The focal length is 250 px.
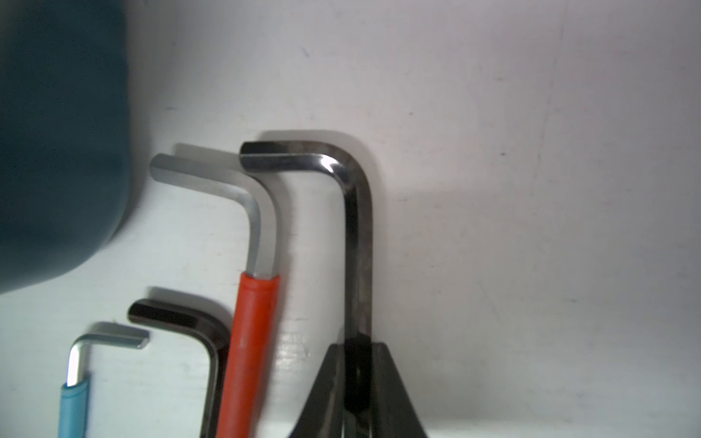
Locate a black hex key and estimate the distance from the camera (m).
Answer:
(358,246), 0.081 m

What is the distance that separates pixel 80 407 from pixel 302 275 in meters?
0.096

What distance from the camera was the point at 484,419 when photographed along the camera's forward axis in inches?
3.62

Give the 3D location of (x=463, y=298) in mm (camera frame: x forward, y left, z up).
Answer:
(89, -41, -27)

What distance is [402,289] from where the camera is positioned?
0.089 metres

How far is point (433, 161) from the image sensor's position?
86mm

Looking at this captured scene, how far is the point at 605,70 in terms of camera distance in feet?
0.275

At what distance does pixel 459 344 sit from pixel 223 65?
124 mm

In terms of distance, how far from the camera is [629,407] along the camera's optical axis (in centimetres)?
9.1

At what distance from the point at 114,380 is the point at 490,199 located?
5.97 inches

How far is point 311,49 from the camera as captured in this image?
84mm

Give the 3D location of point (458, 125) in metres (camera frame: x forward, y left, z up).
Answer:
(0.086, -0.038, 0.030)

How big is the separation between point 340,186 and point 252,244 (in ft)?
0.112

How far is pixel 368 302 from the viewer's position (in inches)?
3.27

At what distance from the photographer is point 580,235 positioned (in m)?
0.087
